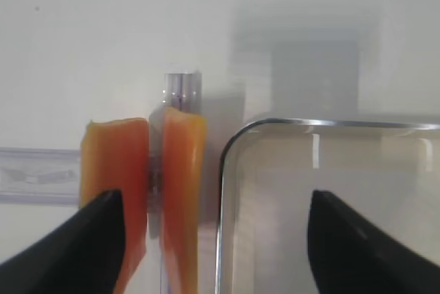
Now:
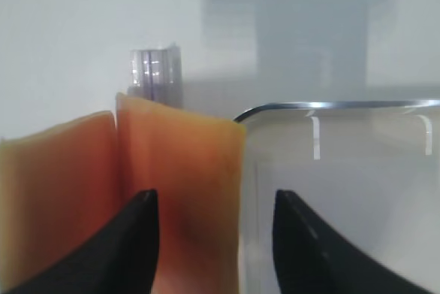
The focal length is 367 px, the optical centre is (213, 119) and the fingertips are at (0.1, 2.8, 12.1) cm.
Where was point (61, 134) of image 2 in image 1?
[120, 126]
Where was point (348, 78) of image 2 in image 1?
[344, 104]
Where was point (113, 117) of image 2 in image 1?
[147, 123]
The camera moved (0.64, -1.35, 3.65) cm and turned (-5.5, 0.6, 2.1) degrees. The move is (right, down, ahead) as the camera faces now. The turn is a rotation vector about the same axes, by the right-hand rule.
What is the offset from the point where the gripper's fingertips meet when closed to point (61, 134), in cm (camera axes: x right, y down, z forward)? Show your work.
Same point in image 1: (120, 126)
Lens distortion: small
Corrected for the turn = (120, 126) rotated by (5.5, -0.6, -2.1) degrees = (115, 94)
Parallax in x = 115 - 61 = 54 px
Pixels from centre = 115 - 213 = -98 px
Depth = (focal length * move right - pixels from centre * move ahead) / parallax = (367 * 0.64 - (-98) * 3.65) / 54 = (234.88 - (-357.7)) / 54 = 592.58 / 54 = 11.0 cm
Right of the camera = (x - centre x) * depth / focal length = (61 - 213) * 11.0 / 367 = -4.6 cm
Down from the camera = (y - centre y) * depth / focal length = (134 - 119) * 11.0 / 367 = 0.4 cm
Offset = (right, down, depth) - fingertips = (-4.6, 0.4, 11.0) - (0.1, 2.8, 12.1) = (-4.7, -2.4, -1.1) cm
Would closing now pinch that exact spot? no
